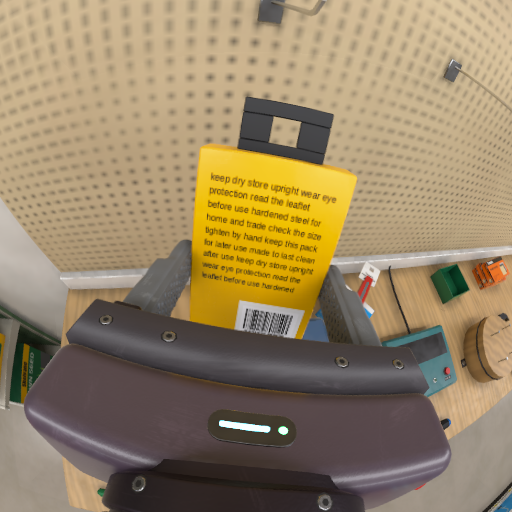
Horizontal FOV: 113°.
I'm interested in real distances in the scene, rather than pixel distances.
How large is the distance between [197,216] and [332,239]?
0.074 m

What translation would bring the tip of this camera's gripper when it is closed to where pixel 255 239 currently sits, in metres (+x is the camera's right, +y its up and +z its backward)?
(-0.002, 0.015, 0.024)

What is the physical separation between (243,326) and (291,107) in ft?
0.449

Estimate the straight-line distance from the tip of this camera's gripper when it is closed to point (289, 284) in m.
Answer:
0.024

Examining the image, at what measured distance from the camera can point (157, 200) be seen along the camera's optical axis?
44.2cm

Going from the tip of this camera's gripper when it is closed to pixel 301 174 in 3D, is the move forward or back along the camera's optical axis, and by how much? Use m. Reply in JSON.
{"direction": "back", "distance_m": 0.042}

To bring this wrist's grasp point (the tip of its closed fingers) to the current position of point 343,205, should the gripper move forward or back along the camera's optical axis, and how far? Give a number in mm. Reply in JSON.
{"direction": "back", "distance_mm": 36}

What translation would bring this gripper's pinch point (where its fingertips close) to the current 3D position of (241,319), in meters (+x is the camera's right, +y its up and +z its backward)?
(-0.011, -0.036, -0.005)

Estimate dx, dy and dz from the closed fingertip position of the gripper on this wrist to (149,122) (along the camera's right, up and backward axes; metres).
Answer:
(-0.150, 0.192, -0.145)

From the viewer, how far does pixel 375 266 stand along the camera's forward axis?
30.69 inches

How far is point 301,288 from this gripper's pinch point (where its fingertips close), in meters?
0.031

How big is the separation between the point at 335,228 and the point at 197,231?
0.075 m

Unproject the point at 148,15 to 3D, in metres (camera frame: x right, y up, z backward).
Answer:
(-0.119, 0.267, -0.183)

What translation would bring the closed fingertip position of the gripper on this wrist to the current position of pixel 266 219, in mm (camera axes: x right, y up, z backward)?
(4, 25, 30)

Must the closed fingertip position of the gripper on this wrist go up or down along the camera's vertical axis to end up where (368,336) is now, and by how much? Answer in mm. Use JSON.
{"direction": "down", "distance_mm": 28}

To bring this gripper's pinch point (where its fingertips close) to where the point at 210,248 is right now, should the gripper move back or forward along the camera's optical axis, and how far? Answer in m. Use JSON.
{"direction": "back", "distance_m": 0.020}

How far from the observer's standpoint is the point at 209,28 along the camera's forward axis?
21.3cm

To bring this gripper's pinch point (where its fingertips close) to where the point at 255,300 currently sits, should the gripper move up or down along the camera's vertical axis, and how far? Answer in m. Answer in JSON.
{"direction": "down", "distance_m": 0.021}

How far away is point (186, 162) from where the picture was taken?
38.3 cm

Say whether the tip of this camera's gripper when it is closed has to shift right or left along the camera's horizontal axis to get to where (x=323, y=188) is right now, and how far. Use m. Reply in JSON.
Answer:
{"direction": "right", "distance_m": 0.032}
